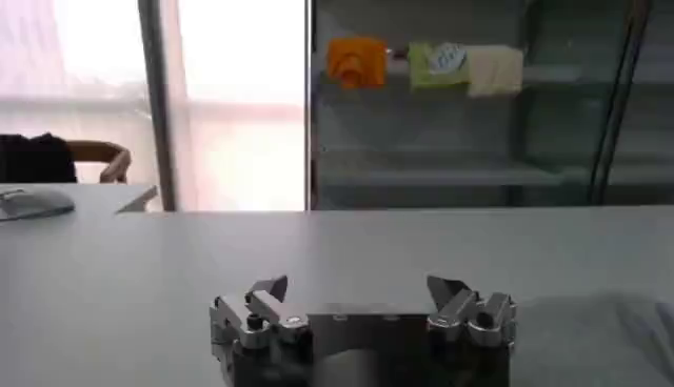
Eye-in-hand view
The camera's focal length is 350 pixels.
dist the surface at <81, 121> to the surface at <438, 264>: 1.86 meters
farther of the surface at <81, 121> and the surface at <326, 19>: the surface at <81, 121>
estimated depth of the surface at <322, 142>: 1.50 meters
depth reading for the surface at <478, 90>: 1.12 meters
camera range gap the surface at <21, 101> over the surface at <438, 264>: 1.14 meters
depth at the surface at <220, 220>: 0.58 meters
